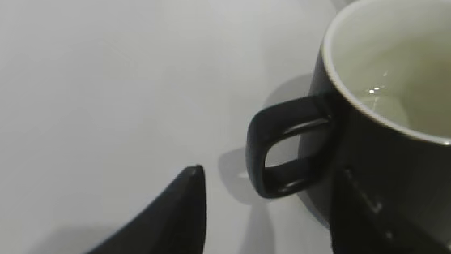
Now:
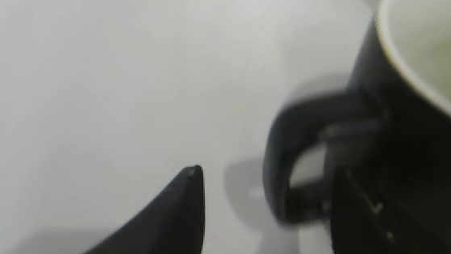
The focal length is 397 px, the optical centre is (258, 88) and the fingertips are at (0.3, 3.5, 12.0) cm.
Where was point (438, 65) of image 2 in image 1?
[384, 69]
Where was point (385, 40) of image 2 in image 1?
[327, 63]
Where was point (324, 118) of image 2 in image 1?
[286, 118]
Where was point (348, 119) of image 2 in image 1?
[304, 119]
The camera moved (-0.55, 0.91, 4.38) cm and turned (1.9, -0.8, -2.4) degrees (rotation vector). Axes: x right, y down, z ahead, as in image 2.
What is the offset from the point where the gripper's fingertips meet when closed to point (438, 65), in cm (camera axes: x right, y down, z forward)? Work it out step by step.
Same point in image 1: (384, 69)
Lens distortion: small
Without the rotation = (384, 69) rotated by (-1.9, 0.8, 2.4) degrees = (390, 88)
Parallax in x = 390 - 438 = -48 px
Pixels from centre = 390 - 258 = 132 px
Depth = (focal length * move right - pixels from centre * move ahead) / parallax = (397 * (-0.55) - 132 * 4.38) / (-48) = (-218.35 - 578.16) / (-48) = -796.51 / (-48) = 16.6 cm
Right of the camera = (x - centre x) * depth / focal length = (438 - 258) * 16.6 / 397 = 7.5 cm
Down from the camera = (y - centre y) * depth / focal length = (65 - 88) * 16.6 / 397 = -1.0 cm
From the fingertips = (right, down, depth) - fingertips = (7.5, -1.0, 16.6) - (0.3, 3.5, 12.0) = (7.2, -4.5, 4.6) cm
Is that point where the fingertips would close? no
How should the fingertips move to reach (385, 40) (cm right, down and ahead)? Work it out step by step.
Same point in image 1: (327, 63)
Lens distortion: small
Without the rotation = (327, 63) rotated by (-1.9, 0.8, 2.4) degrees = (333, 79)
Parallax in x = 333 - 385 = -52 px
Pixels from centre = 333 - 258 = 75 px
Depth = (focal length * move right - pixels from centre * move ahead) / parallax = (397 * (-0.55) - 75 * 4.38) / (-52) = (-218.35 - 328.5) / (-52) = -546.85 / (-52) = 10.5 cm
Right of the camera = (x - centre x) * depth / focal length = (385 - 258) * 10.5 / 397 = 3.4 cm
Down from the camera = (y - centre y) * depth / focal length = (40 - 88) * 10.5 / 397 = -1.3 cm
From the fingertips = (right, down, depth) - fingertips = (3.4, -1.3, 10.5) - (0.3, 3.5, 12.0) = (3.1, -4.8, -1.5) cm
Is that point where the fingertips would close? no
